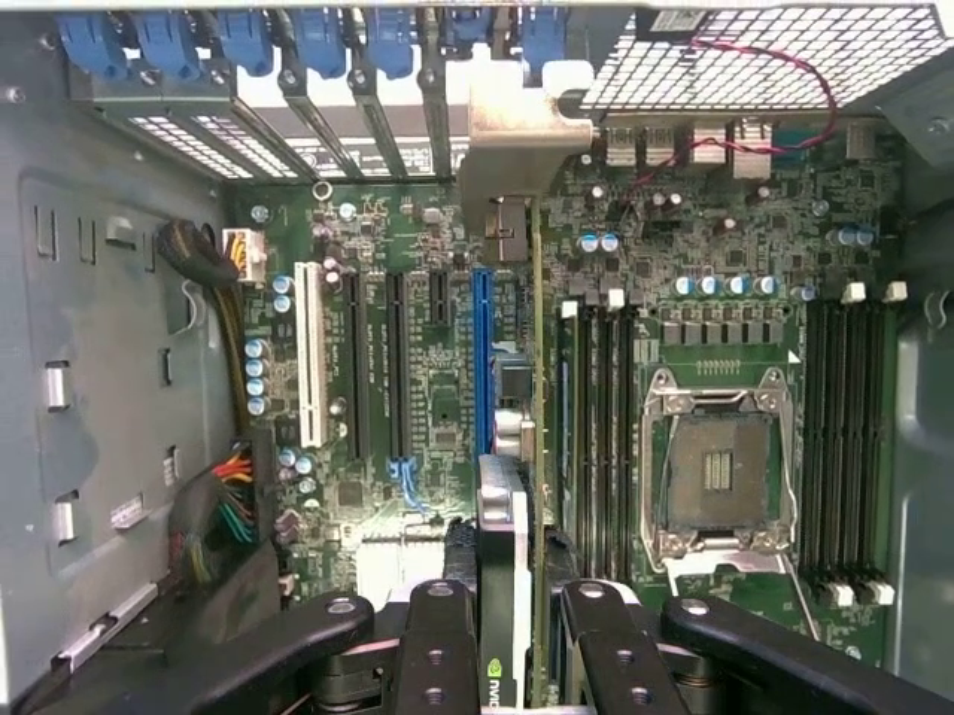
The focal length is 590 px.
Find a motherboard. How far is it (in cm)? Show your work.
Pixel: (690, 279)
Edge pixels: (250, 404), (890, 398)
Span in pixels = sqrt((890 - 250)**2 + (404 - 398)**2) = 640 px
Real span ~ 31.6 cm
Depth = focal length * real span / span in pixels = 590 * 31.6 / 640 = 29.1 cm
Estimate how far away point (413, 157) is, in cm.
24.2
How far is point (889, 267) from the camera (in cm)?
28.6
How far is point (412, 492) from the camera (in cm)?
28.8
